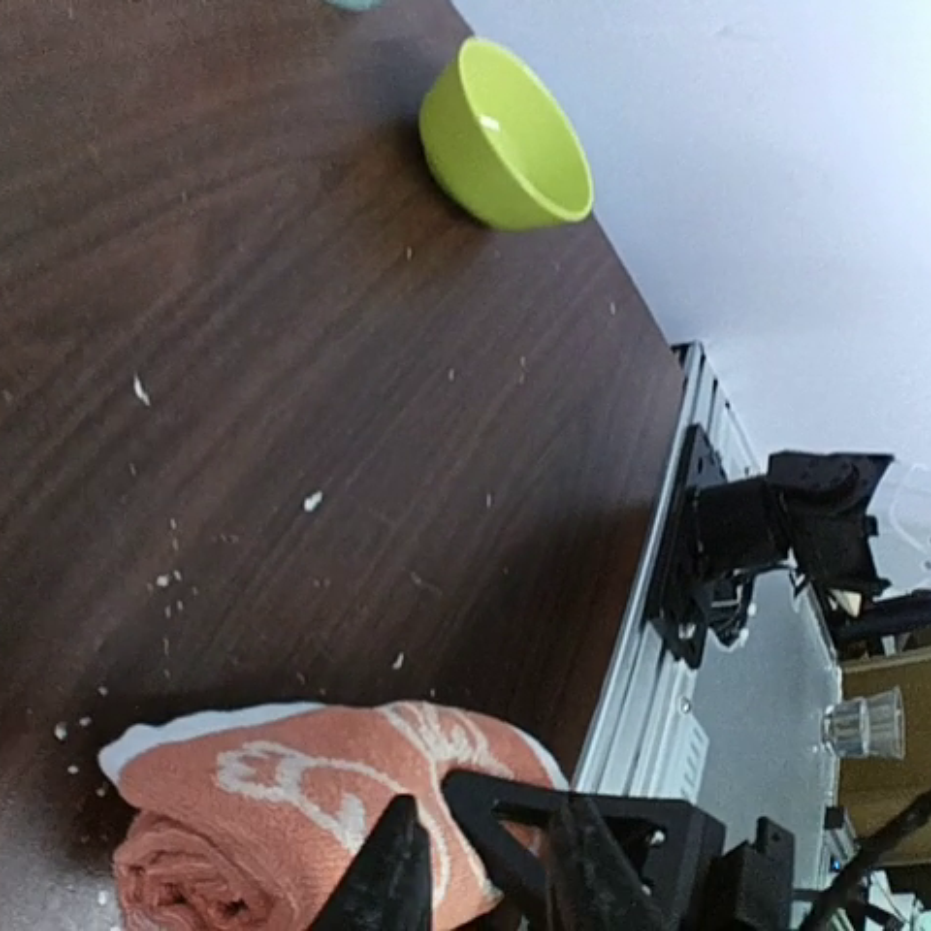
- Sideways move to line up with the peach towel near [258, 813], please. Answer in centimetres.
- 4.9 cm to the left
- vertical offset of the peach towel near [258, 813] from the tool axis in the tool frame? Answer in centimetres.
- 2.6 cm down
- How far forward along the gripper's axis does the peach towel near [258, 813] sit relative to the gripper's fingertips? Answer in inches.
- 0.7 in
